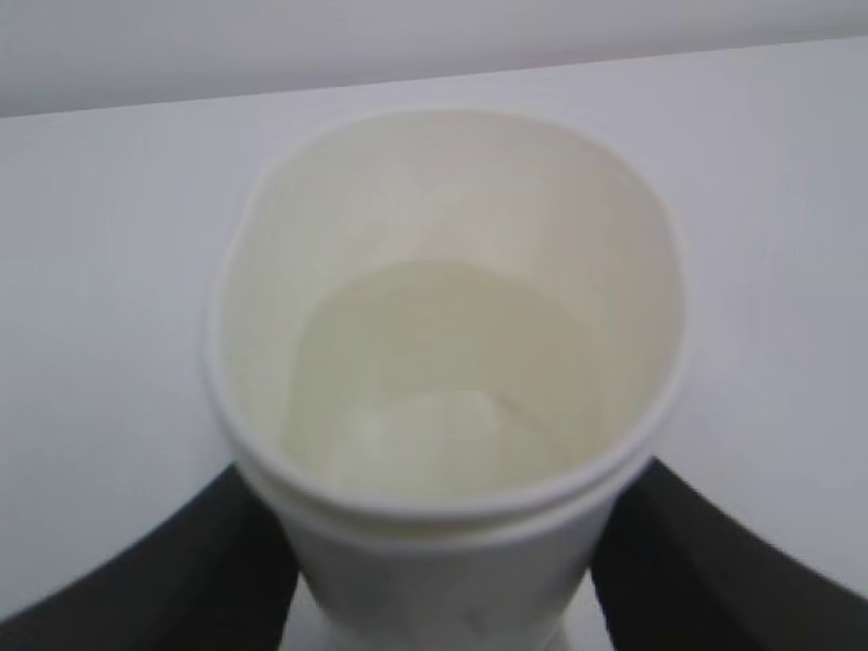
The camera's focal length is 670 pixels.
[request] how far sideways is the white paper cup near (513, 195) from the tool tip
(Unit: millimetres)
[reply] Right by 13 mm.
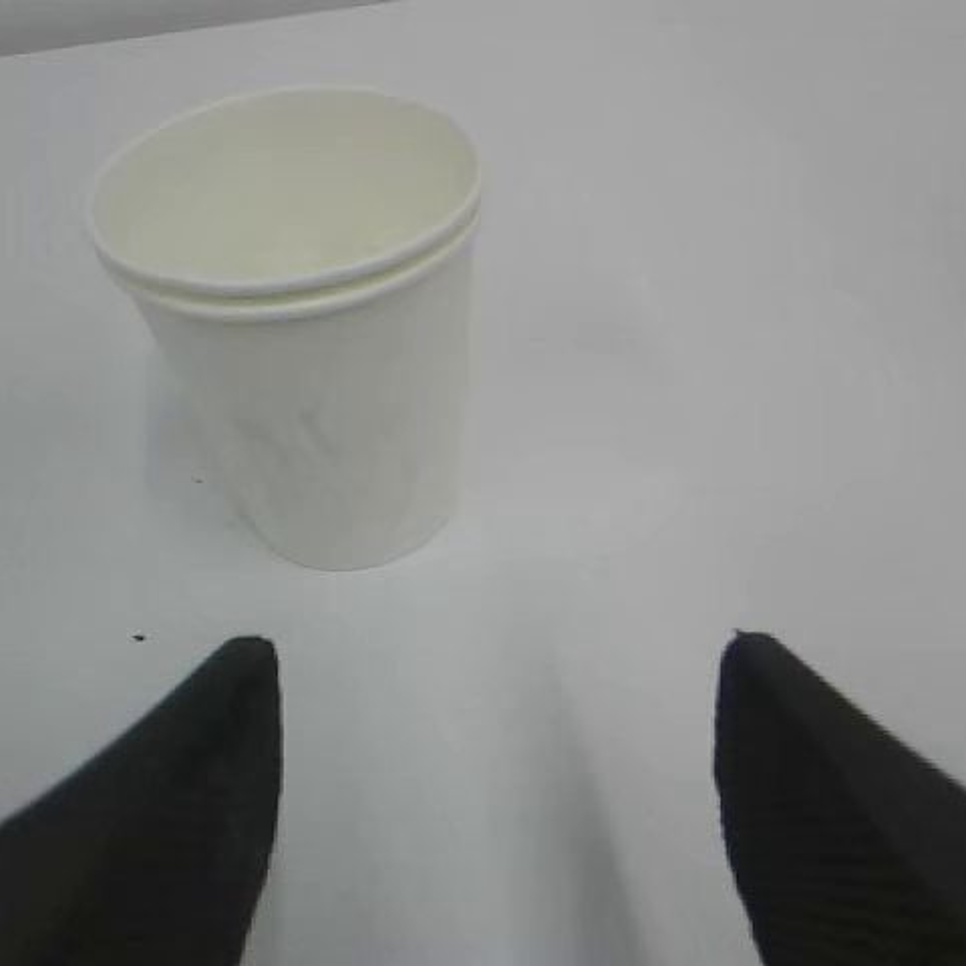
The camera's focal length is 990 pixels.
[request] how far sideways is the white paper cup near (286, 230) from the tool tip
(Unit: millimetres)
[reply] Left by 47 mm.
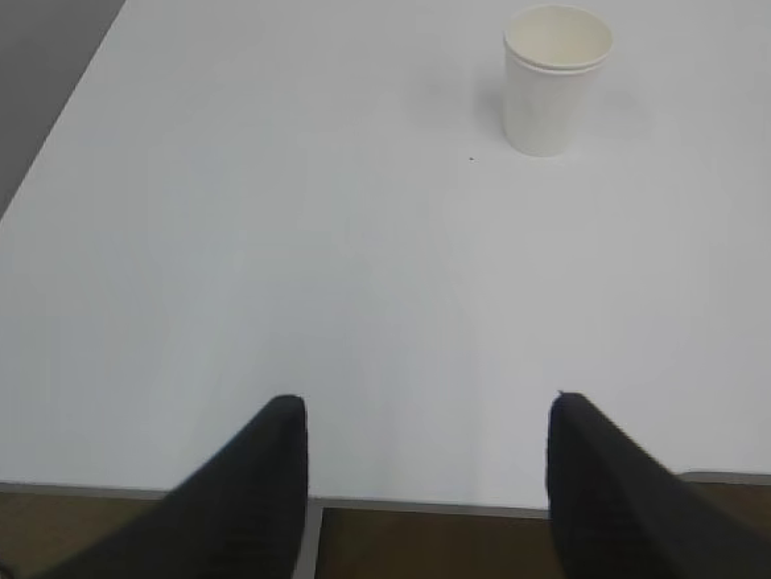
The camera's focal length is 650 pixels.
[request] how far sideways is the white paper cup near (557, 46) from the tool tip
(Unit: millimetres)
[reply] Right by 99 mm.
